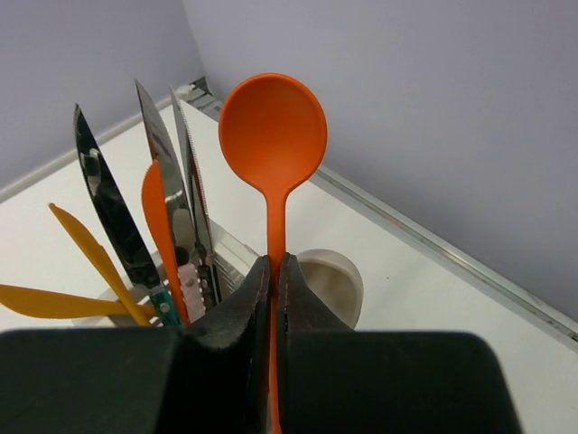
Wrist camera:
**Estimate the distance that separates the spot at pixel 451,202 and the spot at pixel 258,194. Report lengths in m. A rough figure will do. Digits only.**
0.22

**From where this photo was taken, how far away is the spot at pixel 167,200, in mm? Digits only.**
223

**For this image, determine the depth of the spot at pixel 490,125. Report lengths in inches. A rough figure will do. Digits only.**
12

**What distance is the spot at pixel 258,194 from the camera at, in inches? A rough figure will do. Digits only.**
17

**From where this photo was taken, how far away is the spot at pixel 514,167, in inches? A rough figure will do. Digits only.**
12

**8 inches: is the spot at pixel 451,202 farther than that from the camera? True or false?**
True

